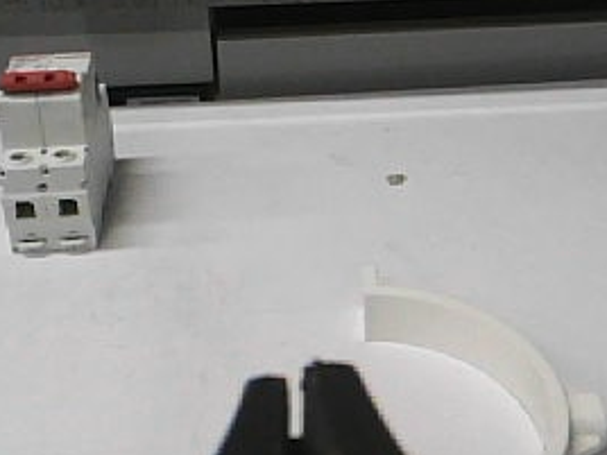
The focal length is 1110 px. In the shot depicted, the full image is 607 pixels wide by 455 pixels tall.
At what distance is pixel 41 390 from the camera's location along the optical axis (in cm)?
39.5

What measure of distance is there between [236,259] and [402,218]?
0.075m

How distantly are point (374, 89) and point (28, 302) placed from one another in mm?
234

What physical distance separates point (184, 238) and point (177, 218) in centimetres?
1.7

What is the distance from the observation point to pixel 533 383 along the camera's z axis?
0.369 m

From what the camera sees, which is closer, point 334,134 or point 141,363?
point 141,363

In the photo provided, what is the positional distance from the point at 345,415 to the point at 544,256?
362 mm

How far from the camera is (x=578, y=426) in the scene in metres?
0.351

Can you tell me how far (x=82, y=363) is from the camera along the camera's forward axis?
1.334 ft

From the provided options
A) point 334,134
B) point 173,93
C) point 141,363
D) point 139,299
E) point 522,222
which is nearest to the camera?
point 141,363

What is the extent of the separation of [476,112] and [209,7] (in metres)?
0.146

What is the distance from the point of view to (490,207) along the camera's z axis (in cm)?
48.5

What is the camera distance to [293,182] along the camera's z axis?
1.674 feet

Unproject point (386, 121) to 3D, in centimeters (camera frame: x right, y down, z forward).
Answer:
(4.2, -5.4, 55.9)

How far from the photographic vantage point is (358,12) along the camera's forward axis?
0.581 m

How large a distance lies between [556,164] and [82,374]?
0.240 m

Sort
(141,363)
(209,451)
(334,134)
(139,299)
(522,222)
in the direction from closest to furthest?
(209,451)
(141,363)
(139,299)
(522,222)
(334,134)

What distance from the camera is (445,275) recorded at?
1.460 ft

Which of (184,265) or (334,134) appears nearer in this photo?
(184,265)

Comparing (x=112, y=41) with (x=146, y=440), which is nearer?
(x=146, y=440)

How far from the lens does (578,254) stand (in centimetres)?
45.4

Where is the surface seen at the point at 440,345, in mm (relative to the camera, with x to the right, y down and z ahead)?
(49, 42, 402)

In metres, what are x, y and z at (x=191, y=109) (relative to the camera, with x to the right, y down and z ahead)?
(-0.058, -0.061, 0.576)
